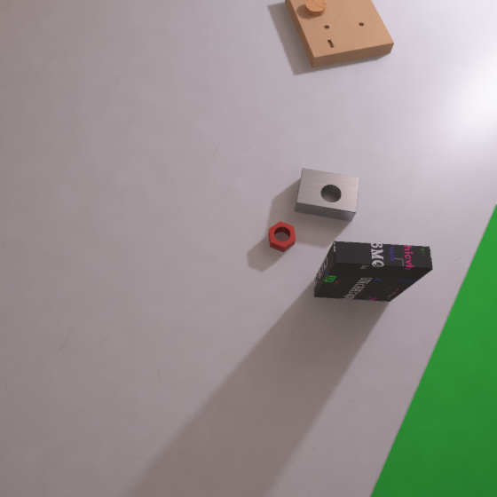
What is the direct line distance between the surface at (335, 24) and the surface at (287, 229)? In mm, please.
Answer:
Roughly 300 millimetres.
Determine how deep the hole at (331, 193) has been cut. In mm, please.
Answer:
Roughly 14 millimetres.
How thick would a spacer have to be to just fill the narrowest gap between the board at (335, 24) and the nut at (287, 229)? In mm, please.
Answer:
Roughly 229 millimetres.
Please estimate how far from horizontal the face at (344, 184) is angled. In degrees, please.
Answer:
Roughly 0 degrees.
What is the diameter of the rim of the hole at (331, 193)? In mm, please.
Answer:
Roughly 22 millimetres.
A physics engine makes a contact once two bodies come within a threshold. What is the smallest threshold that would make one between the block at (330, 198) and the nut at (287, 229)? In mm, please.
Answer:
Roughly 23 millimetres.
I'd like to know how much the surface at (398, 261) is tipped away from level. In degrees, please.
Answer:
Roughly 1 degree.
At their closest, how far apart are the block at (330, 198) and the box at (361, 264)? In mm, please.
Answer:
Roughly 67 millimetres.
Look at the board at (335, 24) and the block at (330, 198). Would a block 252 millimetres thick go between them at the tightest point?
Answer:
No.
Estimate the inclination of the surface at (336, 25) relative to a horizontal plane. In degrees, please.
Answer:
Roughly 0 degrees.
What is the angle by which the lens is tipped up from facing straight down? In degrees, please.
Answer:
Roughly 22 degrees.
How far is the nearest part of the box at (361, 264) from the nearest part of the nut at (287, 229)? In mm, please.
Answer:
Roughly 41 millimetres.
